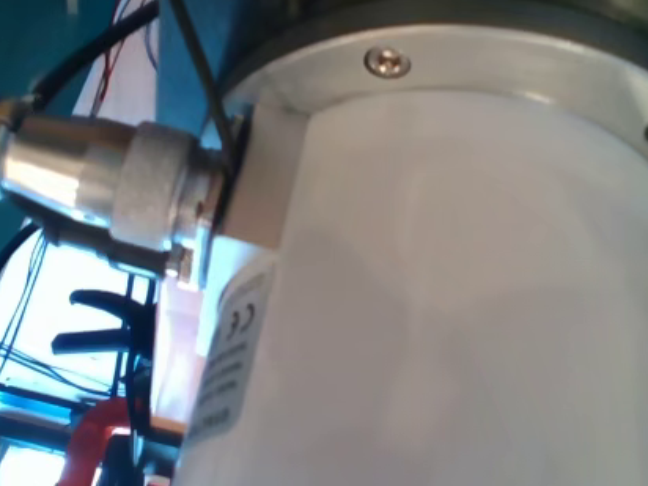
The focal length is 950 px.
As far as I can tell, the white arm column at column 444, row 359 is 5.8 inches from the camera.
As far as I can tell, the metal connector at column 85, row 176 is 7.3 inches from the camera.
As far as I can tell, the point at column 639, row 283 is 6.6 inches from the camera.
As far as I can tell, the point at column 230, row 367 is 6.4 inches from the camera.
As far as I can tell, the point at column 387, row 29 is 6.8 inches from the camera.
As far as I can tell, the point at column 636, row 10 is 6.5 inches from the camera.
